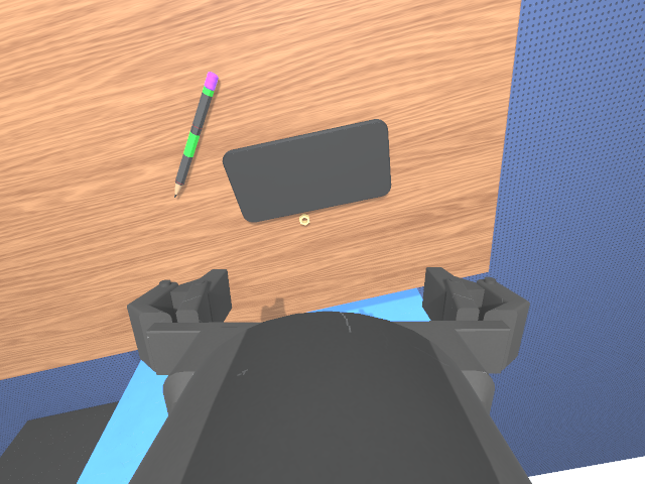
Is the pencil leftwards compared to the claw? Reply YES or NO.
YES.
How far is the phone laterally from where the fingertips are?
Maybe 0.014 m to the left.
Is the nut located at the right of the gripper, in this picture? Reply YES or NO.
NO.
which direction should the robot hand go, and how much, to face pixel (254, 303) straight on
Correction is 0.088 m to the left and 0.110 m down.
